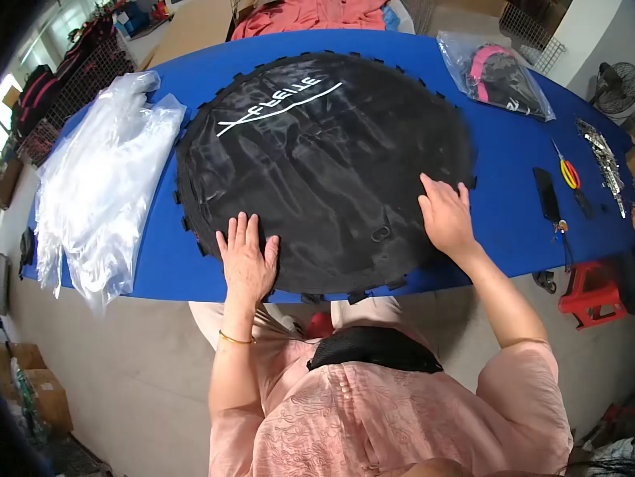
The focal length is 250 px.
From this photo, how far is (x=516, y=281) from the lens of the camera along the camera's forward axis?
3.450 feet

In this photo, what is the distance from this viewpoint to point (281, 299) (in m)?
0.432

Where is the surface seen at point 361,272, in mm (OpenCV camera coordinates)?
(79, 63, 436)

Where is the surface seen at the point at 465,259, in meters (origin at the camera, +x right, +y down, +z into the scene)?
(0.248, 0.036, 0.357)

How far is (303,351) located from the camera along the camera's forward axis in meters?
0.521

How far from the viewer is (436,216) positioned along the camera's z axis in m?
0.394

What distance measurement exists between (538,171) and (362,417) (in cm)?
74.5

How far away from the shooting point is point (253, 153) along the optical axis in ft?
1.783

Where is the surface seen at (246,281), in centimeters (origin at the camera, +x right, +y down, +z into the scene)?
(-11.6, 7.0, 38.4)

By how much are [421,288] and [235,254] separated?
340 mm

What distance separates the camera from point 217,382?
335 mm

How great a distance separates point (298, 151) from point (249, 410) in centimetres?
52.8

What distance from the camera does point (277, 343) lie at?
1.731 feet

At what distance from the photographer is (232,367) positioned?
341 mm

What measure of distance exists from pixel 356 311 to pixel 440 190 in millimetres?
346

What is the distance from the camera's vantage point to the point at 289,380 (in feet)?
1.478
